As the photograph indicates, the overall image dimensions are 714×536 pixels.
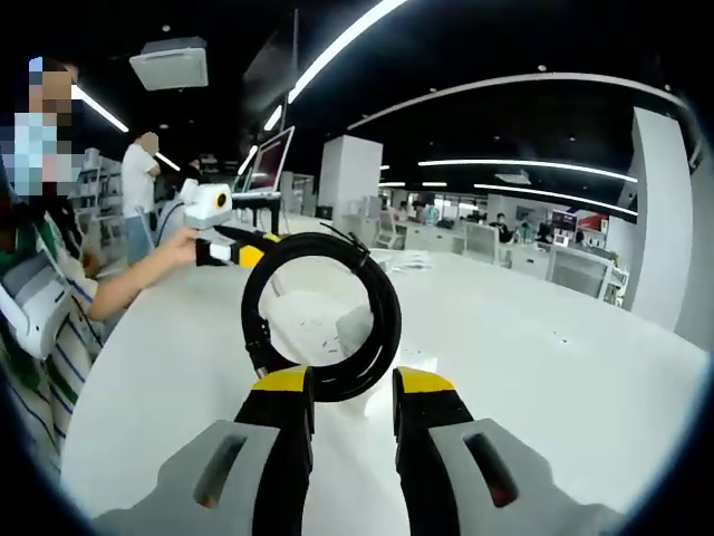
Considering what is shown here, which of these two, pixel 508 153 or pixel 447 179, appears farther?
pixel 447 179

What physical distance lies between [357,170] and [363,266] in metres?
4.888

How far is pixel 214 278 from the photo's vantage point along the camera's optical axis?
1.385ft

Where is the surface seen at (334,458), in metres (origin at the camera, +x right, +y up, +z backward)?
(-0.014, -0.127, -0.119)

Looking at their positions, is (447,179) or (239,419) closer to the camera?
(239,419)

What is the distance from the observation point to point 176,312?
0.852ft

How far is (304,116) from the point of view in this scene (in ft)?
13.129

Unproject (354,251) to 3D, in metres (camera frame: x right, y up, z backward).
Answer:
(-0.001, 0.009, -0.137)

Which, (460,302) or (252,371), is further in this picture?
(460,302)

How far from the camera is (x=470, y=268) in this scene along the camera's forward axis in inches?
29.64

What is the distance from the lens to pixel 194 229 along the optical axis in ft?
1.004

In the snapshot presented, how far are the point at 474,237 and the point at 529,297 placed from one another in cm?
189.5

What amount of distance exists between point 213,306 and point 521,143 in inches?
185.51

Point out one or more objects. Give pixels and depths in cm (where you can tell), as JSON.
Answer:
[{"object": "black coil", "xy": [385, 302], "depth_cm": 13.6}, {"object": "charger", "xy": [355, 326], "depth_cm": 15.8}, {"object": "strip", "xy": [310, 335]}]

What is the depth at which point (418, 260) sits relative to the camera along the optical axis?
631mm

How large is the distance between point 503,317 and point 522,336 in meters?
0.072

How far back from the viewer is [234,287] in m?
0.392

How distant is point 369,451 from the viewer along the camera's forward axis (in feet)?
0.418
